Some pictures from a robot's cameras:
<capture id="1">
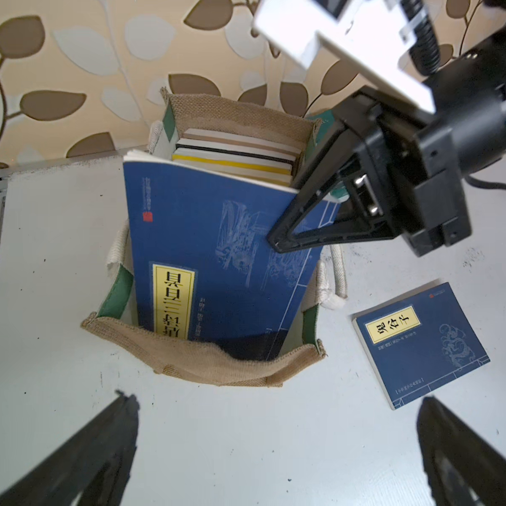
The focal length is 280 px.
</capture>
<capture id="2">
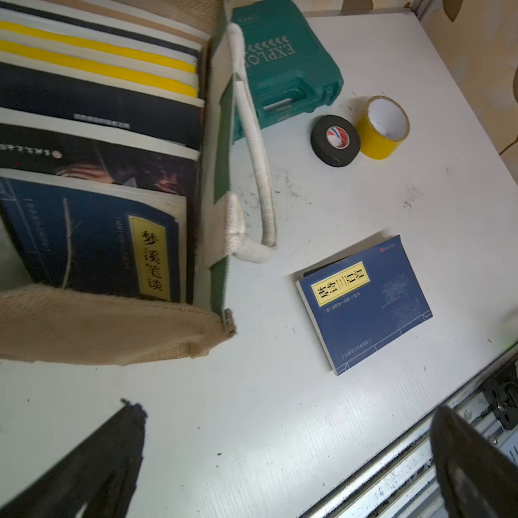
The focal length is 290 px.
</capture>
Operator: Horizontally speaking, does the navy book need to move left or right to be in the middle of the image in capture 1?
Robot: left
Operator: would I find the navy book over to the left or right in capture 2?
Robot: left
